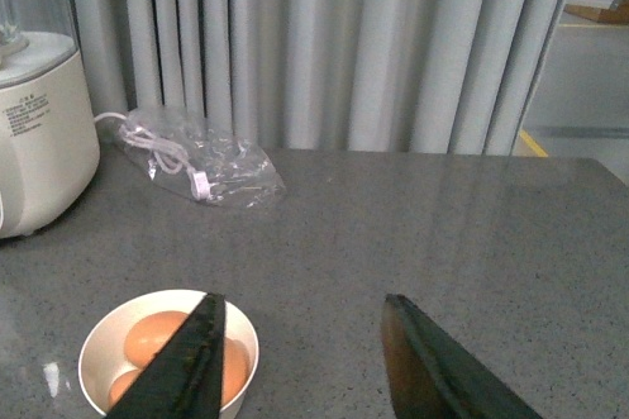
Operator: Say whether the arm needs to shift left or right to align with the egg @ (147, 337). Reply in plain English.
Robot: My answer: left.
Operator: Looking at the wrist feed, should the fingers be moved up or down to point at the egg @ (147, 337)? Reply in plain English.
Robot: Down, in the camera frame.
Operator: How far past the fingertips, in the pointing direction, is the egg @ (147, 337), in mm? A rough figure will do. Reply in plain English.
Robot: Estimated 186 millimeters.
